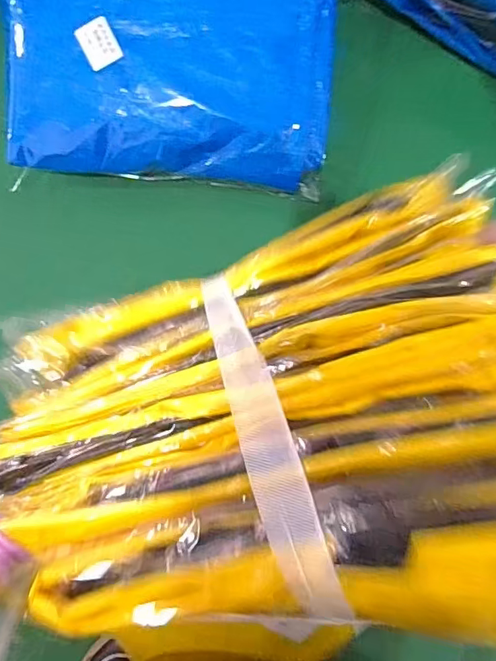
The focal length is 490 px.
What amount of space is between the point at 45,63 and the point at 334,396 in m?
0.406

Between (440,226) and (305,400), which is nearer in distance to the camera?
(305,400)

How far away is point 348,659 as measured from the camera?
0.565m

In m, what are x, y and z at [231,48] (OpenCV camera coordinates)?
(-0.016, -0.264, 0.441)

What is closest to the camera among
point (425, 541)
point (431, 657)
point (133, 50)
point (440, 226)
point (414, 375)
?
point (425, 541)

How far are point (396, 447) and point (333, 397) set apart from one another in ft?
0.146

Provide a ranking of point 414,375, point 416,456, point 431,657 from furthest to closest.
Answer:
point 431,657 → point 414,375 → point 416,456

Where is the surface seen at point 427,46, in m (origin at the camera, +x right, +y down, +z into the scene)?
(0.198, -0.315, 0.536)

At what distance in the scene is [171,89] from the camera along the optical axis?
1.480 ft

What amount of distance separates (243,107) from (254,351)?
0.915 ft

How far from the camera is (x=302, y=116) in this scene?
46.2 centimetres

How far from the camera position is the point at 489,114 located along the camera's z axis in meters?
0.566

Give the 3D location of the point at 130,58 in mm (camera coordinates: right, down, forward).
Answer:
(-111, -255, 438)

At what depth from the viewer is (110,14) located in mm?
426

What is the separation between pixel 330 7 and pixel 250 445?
42.4cm

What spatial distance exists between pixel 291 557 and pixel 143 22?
0.452 metres

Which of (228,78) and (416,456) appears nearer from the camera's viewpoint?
(416,456)

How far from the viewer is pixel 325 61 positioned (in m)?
0.463

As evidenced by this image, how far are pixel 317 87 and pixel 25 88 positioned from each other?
0.921ft

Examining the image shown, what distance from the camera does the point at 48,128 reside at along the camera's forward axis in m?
0.450

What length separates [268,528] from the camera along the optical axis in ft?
0.774

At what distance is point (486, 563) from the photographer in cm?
21.2

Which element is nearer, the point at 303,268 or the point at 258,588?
the point at 258,588
